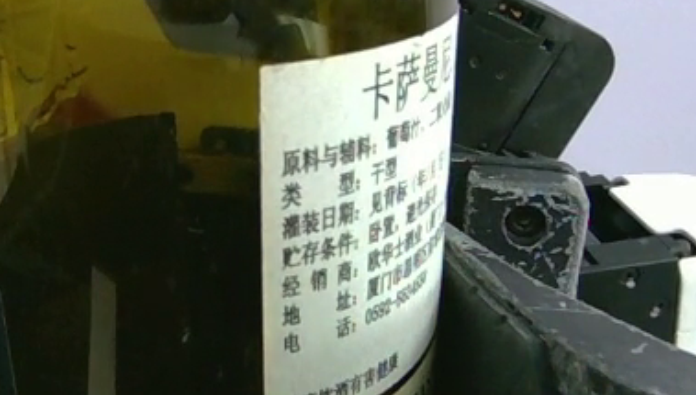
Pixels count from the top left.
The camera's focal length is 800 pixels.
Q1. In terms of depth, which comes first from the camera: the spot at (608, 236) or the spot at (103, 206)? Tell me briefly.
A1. I'd say the spot at (103, 206).

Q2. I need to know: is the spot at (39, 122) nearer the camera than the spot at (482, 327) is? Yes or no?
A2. Yes

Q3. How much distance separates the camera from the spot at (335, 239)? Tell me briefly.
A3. Approximately 8.8 centimetres.

